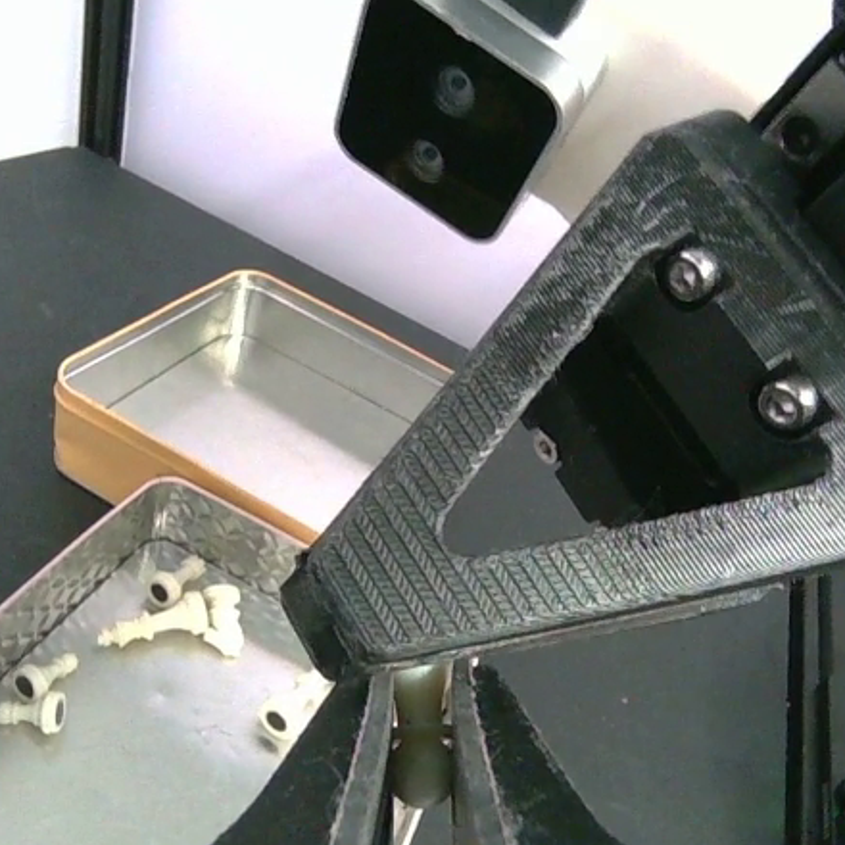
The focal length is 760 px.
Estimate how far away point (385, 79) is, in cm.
14.5
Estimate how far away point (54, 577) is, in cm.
30.4
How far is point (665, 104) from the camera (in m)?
0.143
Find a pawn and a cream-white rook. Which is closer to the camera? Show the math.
Pawn: at (189, 617), depth ≈ 33.5 cm
Cream-white rook: at (29, 680), depth ≈ 29.4 cm
Depths: 29.4 < 33.5
Answer: cream-white rook
